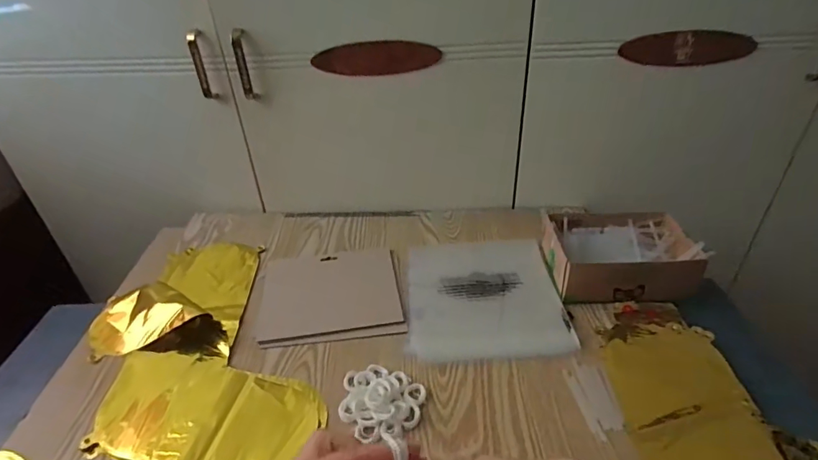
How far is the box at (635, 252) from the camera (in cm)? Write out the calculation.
Endpoints: (544, 256), (710, 254)
Actual size ≈ 23.6 cm
Size in the image = √((710 − 544)² + (256 − 254)²) = 166 px
Focal length ≈ 460 px
Distance = focal length × actual size / size in the image = 460 × 23.6 / 166 = 65.4 cm
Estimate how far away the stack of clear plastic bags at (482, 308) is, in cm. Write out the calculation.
Endpoints: (407, 340), (579, 340)
Actual size ≈ 24.2 cm
Size in the image = 579 − 407 = 172 px
Distance = focal length × actual size / size in the image = 460 × 24.2 / 172 = 64.7 cm
